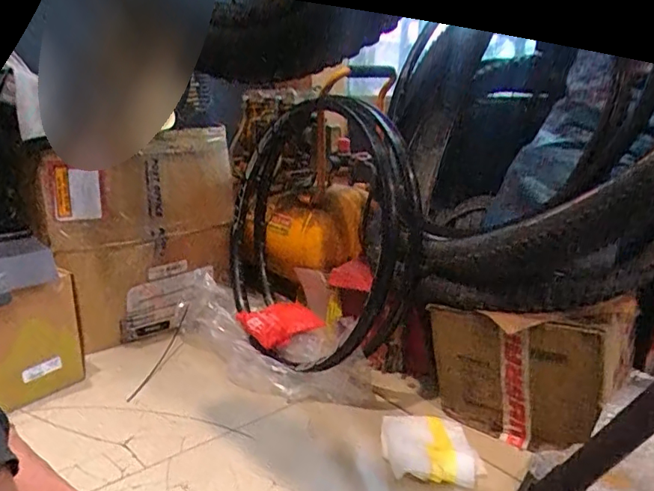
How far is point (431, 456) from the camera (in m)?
0.859
